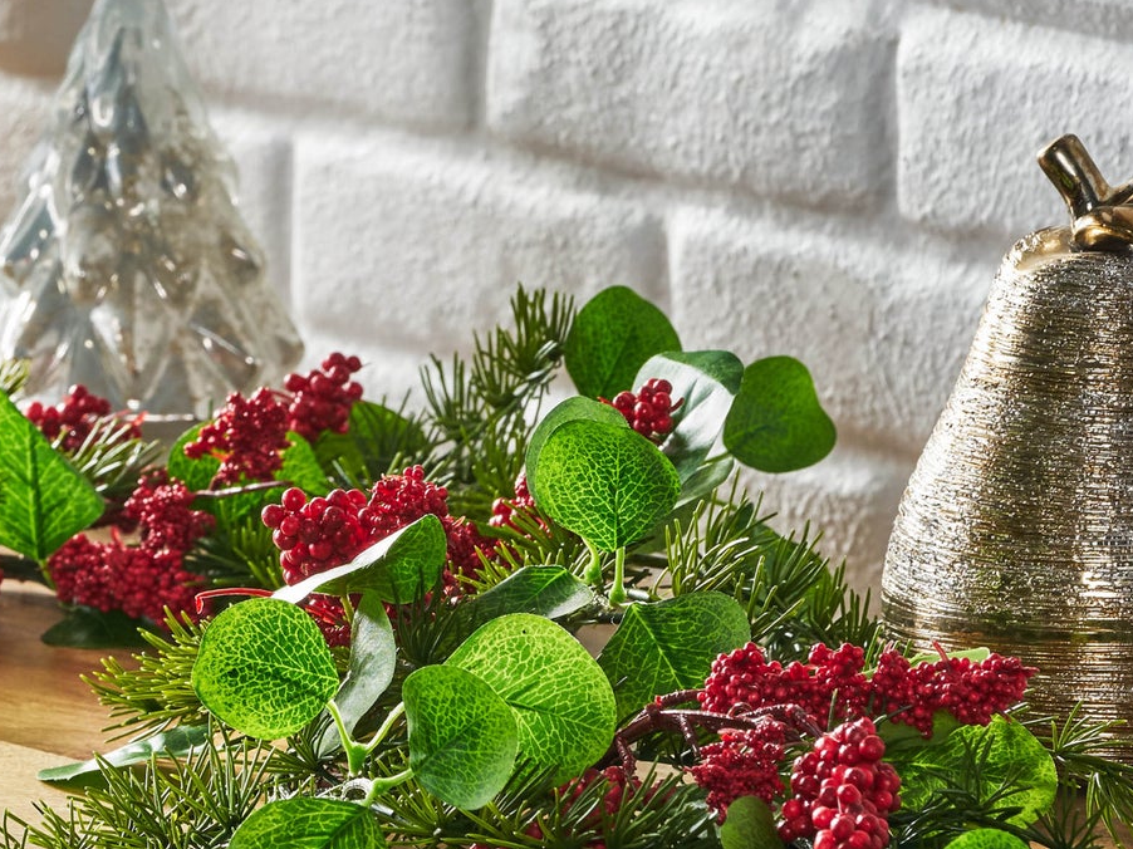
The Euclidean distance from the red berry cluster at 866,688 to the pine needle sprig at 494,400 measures 31 centimetres.
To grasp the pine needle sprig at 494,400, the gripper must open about 4 centimetres.
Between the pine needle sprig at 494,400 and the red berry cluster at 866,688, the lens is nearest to the red berry cluster.
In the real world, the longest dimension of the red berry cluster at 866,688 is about 9 centimetres.
